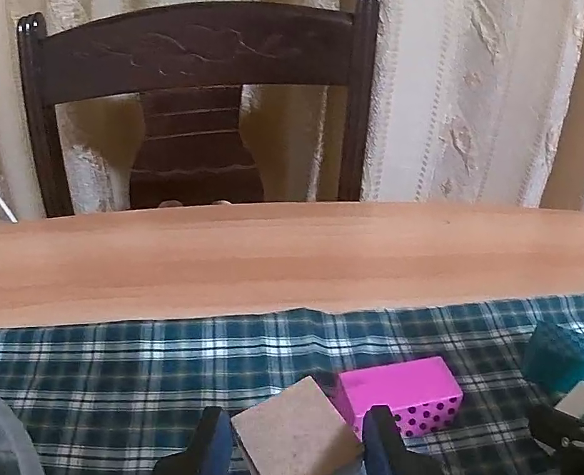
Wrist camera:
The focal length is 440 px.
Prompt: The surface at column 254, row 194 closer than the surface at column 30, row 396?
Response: no

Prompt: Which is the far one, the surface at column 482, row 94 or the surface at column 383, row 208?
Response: the surface at column 482, row 94

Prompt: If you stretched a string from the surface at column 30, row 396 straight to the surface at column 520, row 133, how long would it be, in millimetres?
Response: 697 millimeters

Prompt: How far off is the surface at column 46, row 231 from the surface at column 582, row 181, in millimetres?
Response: 806 millimeters

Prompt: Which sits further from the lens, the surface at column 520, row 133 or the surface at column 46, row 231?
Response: the surface at column 520, row 133

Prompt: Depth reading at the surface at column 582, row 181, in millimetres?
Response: 657 millimeters

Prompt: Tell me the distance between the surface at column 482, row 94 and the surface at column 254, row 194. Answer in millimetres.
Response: 394 millimeters

